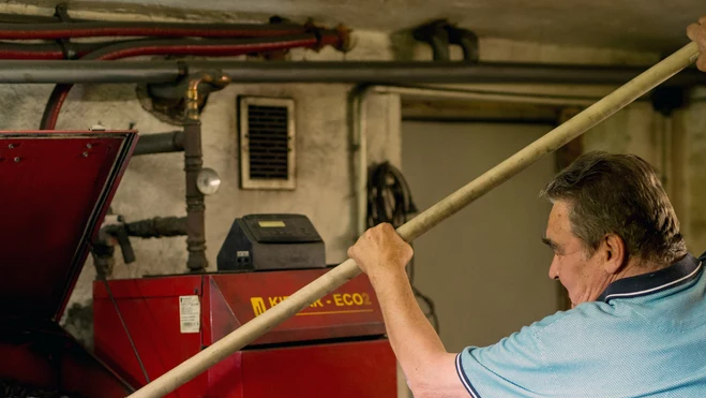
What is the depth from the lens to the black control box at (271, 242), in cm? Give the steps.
Edges: (217, 255), (325, 250)
Real size across the line of sight ≈ 25.2 cm
Size in pixels = √((325 − 217)² + (255 − 250)²) = 108 px
Focal length ≈ 1070 px
Depth = focal length × real size ÷ size in pixels = 1070 × 25.2 ÷ 108 = 249.7 cm
